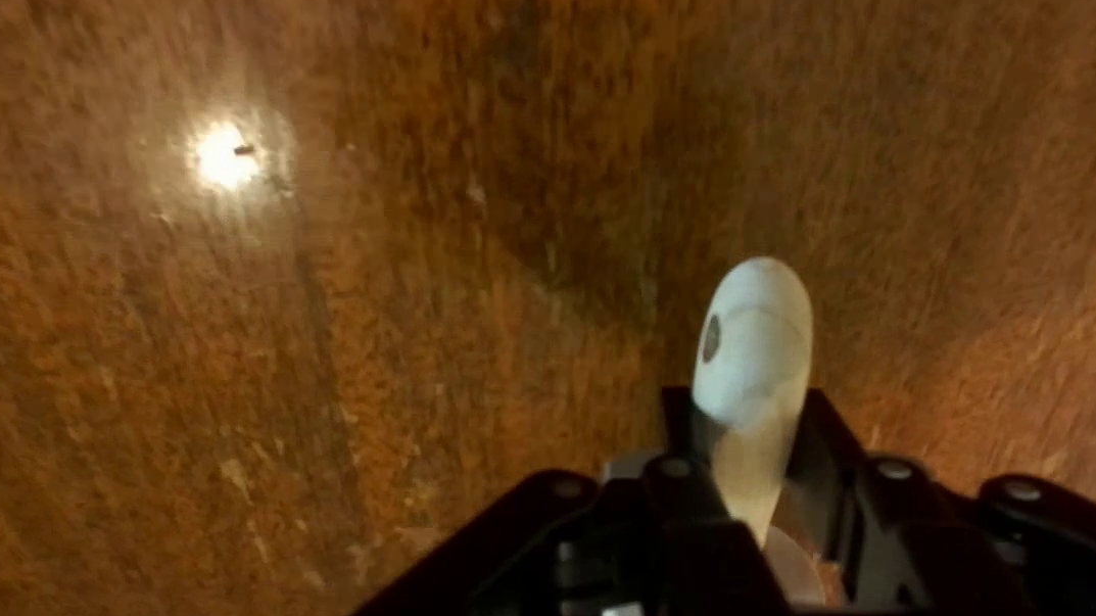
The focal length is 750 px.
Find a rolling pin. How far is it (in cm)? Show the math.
Pixel: (757, 354)
Opposite edges: (692, 385), (802, 410)
Apparent size = sqrt((802 - 692)^2 + (410 - 385)^2) = 113 px
Actual size: about 2.2 cm
Distance from the camera = focal length * actual size / apparent size = 750 * 2.2 / 113 = 14.6 cm
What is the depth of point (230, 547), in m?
0.192
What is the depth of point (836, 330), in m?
0.192
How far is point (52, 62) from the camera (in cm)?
12.6
